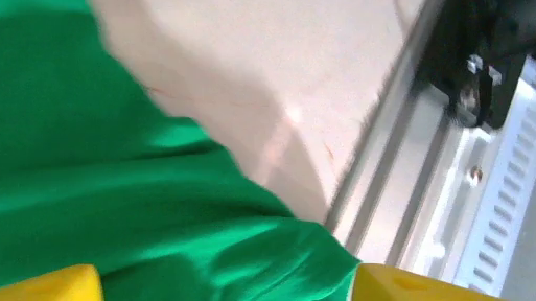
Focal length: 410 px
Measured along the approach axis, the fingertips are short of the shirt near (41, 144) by 8.4 centimetres.
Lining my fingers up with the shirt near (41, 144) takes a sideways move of 7.7 centimetres to the left.
